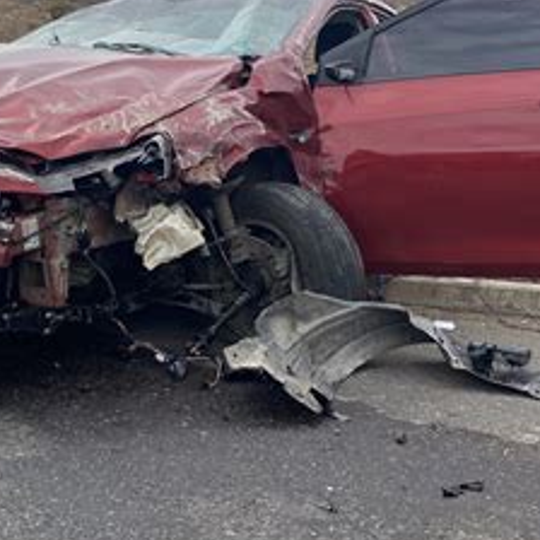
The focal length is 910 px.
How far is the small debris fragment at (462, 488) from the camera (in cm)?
269.7
